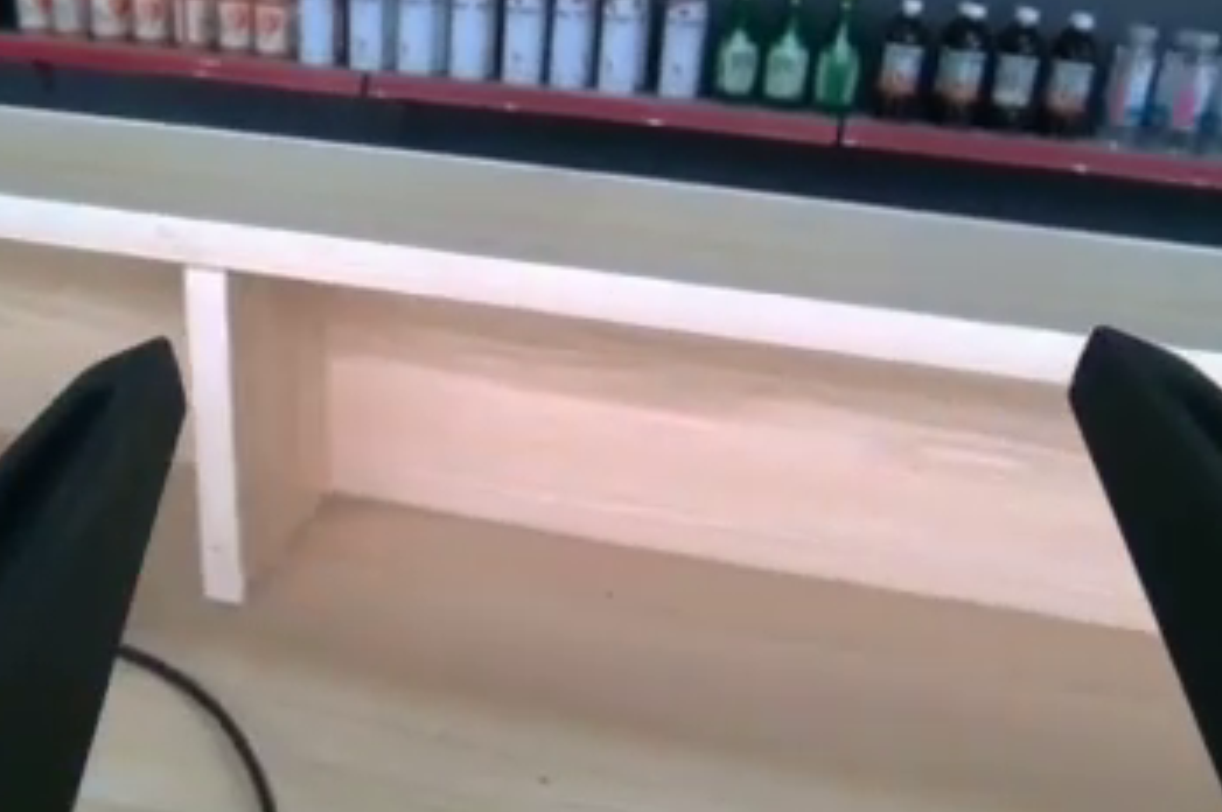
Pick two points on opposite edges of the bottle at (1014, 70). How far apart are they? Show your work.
Physical size ≈ 17.3 cm
Edge pixels: (1007, 126), (1023, 8)
Size in pixels = √((1023 − 1007)² + (126 − 8)²) = 119 px
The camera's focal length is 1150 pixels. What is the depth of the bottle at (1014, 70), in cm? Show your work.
Depth = focal length × physical size ÷ size in pixels = 1150 × 17.3 ÷ 119 = 167.2 cm
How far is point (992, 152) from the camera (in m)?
1.68
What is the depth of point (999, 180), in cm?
181.3
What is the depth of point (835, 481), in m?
0.50
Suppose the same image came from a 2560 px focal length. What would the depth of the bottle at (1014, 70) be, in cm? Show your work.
Depth = focal length × physical size ÷ size in pixels = 2560 × 17.3 ÷ 119 = 372.2 cm
